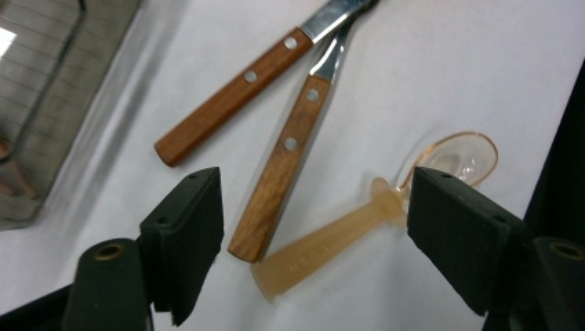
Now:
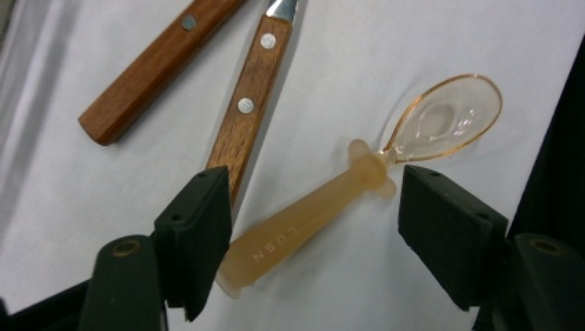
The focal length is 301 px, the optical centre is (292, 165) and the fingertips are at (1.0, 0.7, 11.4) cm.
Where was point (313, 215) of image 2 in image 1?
[339, 237]
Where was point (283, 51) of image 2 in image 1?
[322, 103]
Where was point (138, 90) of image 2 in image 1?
[205, 125]
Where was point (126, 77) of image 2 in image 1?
[197, 115]
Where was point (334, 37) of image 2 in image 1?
[363, 95]
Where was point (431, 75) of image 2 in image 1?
[440, 129]
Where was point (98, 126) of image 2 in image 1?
[170, 151]
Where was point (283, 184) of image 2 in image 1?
[315, 210]
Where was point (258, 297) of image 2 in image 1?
[288, 307]
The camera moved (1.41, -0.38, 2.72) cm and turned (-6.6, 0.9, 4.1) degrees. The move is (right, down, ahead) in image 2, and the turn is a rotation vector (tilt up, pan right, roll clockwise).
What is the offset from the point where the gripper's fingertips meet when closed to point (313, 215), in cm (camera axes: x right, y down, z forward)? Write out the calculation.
Match in image 1: (339, 237)
Lens distortion: small
Without the rotation = (339, 237) rotated by (6.6, -0.9, -4.1) degrees = (337, 198)
Parallax in x = 337 - 313 = 24 px
Pixels from centre = 337 - 292 = 45 px
Depth = (focal length · move right - pixels from centre · move ahead) / parallax = (301 · 1.41 - 45 · 2.72) / 24 = (424.41 - 122.4) / 24 = 302.01 / 24 = 12.6 cm
Right of the camera = (x - centre x) · depth / focal length = (313 - 292) · 12.6 / 301 = 0.9 cm
Down from the camera = (y - centre y) · depth / focal length = (215 - 165) · 12.6 / 301 = 2.1 cm
Offset = (right, down, depth) - fingertips = (0.9, 2.1, 12.6) - (1.0, 0.7, 11.4) = (-0.1, 1.4, 1.2) cm
Would the fingertips close on that exact spot? maybe
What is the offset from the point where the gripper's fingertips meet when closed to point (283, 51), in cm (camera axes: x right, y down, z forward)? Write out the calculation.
Match in image 1: (322, 103)
Lens distortion: small
Without the rotation = (322, 103) rotated by (6.6, -0.9, -4.1) degrees = (312, 64)
Parallax in x = 312 - 283 = 29 px
Pixels from centre = 312 - 292 = 20 px
Depth = (focal length · move right - pixels from centre · move ahead) / parallax = (301 · 1.41 - 20 · 2.72) / 29 = (424.41 - 54.4) / 29 = 370.01 / 29 = 12.8 cm
Right of the camera = (x - centre x) · depth / focal length = (283 - 292) · 12.8 / 301 = -0.4 cm
Down from the camera = (y - centre y) · depth / focal length = (51 - 165) · 12.8 / 301 = -4.8 cm
Offset = (right, down, depth) - fingertips = (-0.4, -4.8, 12.8) - (1.0, 0.7, 11.4) = (-1.4, -5.5, 1.4) cm
Would the fingertips close on that exact spot? no
